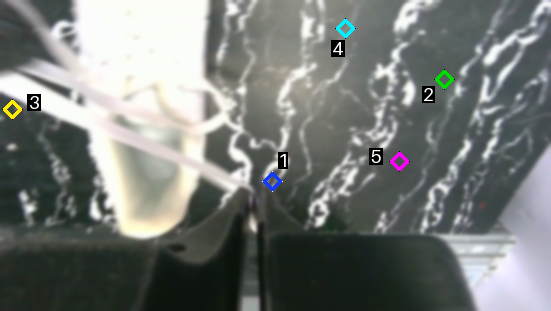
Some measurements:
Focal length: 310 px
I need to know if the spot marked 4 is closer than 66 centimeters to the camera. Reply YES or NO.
YES.
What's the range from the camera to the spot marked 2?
It's about 31.2 centimeters away.
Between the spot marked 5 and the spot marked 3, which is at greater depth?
It would be the spot marked 5.
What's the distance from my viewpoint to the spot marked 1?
Maybe 34.4 centimeters.
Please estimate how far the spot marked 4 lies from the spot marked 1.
Straight line: 17.3 centimeters.
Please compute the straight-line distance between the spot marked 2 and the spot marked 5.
Somewhere around 10.0 centimeters.
